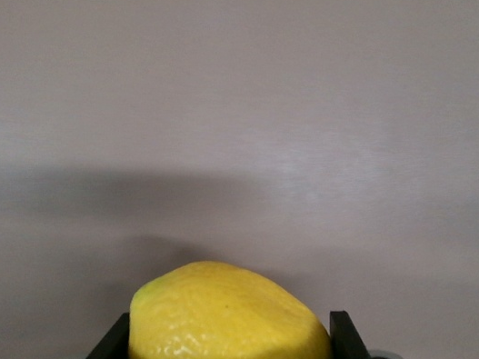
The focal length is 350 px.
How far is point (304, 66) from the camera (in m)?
0.230
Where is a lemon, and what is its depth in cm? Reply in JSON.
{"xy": [222, 339], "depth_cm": 11.8}
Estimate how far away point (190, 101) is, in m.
0.226
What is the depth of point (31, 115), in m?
0.221
